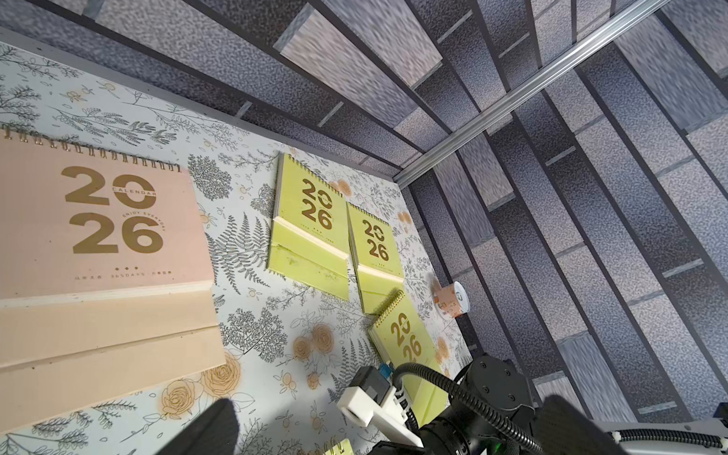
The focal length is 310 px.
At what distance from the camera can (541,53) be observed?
2.395ft

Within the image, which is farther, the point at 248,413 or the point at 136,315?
the point at 248,413

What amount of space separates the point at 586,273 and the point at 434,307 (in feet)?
1.22

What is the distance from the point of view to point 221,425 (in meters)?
0.09

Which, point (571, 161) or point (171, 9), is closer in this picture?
point (171, 9)

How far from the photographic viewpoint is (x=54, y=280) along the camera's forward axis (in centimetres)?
24.9

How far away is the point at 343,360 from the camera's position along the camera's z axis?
1.461ft

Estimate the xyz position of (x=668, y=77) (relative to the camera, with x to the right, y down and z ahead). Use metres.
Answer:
(0.677, -0.312, 0.649)

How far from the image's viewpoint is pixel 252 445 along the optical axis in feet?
1.01

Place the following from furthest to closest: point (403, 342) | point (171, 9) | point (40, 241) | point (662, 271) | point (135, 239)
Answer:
point (662, 271) > point (403, 342) > point (171, 9) > point (135, 239) > point (40, 241)

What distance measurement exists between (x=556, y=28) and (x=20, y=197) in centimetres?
89.2

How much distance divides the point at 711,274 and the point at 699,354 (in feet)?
0.51

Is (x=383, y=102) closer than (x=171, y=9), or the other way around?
(x=171, y=9)

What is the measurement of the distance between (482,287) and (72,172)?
2.736 ft

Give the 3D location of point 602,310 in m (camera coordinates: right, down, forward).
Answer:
(0.560, 0.182, 0.690)

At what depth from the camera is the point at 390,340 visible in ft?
1.72

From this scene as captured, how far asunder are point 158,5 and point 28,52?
129 millimetres

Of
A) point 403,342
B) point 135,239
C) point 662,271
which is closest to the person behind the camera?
point 135,239

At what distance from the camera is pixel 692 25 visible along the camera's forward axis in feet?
2.07

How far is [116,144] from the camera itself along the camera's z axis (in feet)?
1.14

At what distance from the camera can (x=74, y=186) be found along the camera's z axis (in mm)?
287

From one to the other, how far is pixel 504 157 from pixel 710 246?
462 millimetres

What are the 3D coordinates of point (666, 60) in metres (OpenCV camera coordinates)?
(0.675, -0.349, 0.653)
